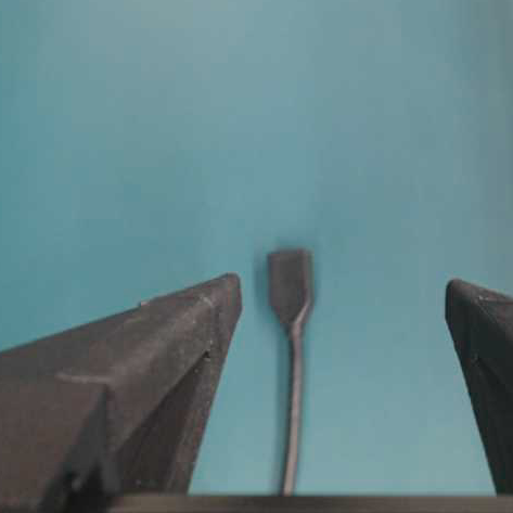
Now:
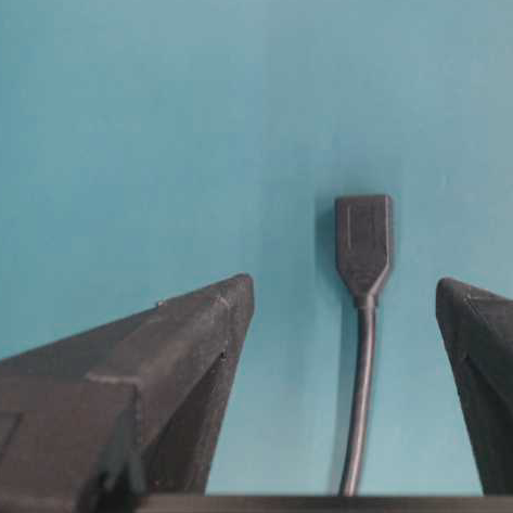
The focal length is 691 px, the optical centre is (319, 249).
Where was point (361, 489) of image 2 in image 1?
[296, 484]
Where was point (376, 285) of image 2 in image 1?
[301, 318]
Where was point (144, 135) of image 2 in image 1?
[119, 211]
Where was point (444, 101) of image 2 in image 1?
[348, 177]
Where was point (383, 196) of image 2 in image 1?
[304, 251]
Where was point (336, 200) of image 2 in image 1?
[268, 254]
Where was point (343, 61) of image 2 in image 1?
[271, 150]
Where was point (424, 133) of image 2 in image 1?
[335, 202]
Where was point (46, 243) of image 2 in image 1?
[40, 299]
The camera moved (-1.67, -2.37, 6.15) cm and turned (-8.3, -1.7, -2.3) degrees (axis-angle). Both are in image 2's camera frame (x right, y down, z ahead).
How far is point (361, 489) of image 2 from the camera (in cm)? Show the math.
Match in image 1: (296, 484)
Lens distortion: small
Without the rotation = (296, 484) rotated by (8.3, 1.7, 2.3) degrees = (310, 376)
Disparity in y = 376 - 489 = -113 px
Pixels from centre = 376 - 249 = 127 px
Depth = (focal length * move down - pixels from centre * move ahead) / disparity = (691 * (-2.37) - 127 * 6.15) / (-113) = (-1637.67 - 781.05) / (-113) = -2418.72 / (-113) = 21.4 cm
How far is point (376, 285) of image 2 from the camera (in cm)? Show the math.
Match in image 1: (301, 318)
Lens distortion: small
Without the rotation = (301, 318) rotated by (8.3, 1.7, 2.3) degrees = (321, 217)
Disparity in y = 217 - 285 = -68 px
Pixels from centre = 217 - 249 = -32 px
Depth = (focal length * move down - pixels from centre * move ahead) / disparity = (691 * (-2.37) - (-32) * 6.15) / (-68) = (-1637.67 - (-196.8)) / (-68) = -1440.87 / (-68) = 21.2 cm
